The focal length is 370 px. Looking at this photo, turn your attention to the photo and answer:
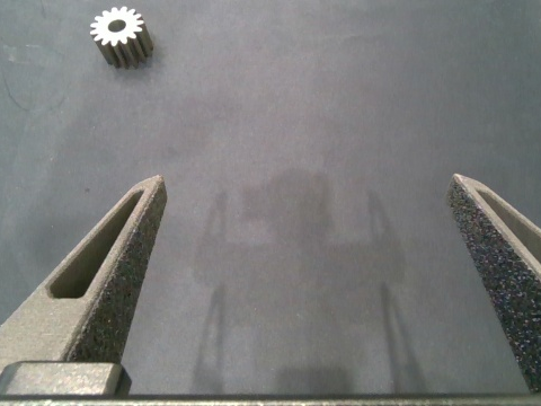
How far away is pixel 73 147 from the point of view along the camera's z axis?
276mm

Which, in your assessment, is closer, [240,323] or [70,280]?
[70,280]

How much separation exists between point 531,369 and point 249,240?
0.178 metres

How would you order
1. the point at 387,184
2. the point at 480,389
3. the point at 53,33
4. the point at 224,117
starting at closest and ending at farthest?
1. the point at 480,389
2. the point at 387,184
3. the point at 224,117
4. the point at 53,33

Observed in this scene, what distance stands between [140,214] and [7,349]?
0.044 m

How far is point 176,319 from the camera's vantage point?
22.6cm

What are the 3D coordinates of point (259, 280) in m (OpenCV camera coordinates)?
(-0.007, 0.049, 0.234)

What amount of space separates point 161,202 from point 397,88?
0.236 m

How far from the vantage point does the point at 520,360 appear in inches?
3.41

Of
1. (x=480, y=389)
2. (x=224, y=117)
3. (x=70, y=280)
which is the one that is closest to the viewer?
(x=70, y=280)

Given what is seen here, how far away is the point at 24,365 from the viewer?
6.2cm

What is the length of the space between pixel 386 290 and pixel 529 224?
0.467 feet

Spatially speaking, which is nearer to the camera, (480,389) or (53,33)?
(480,389)

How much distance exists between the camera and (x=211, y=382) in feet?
0.696

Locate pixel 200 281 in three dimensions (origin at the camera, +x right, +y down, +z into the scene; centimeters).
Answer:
(-4.5, 5.0, 23.5)

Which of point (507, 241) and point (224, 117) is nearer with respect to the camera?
point (507, 241)

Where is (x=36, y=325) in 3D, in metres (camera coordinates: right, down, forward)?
(-0.045, 0.024, 0.071)

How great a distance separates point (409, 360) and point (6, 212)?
28.4 cm

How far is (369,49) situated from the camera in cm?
30.7

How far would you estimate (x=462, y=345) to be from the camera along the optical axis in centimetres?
21.6

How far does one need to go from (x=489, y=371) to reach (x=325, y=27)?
0.932 ft

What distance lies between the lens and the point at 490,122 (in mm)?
277

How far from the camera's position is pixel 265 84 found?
295mm
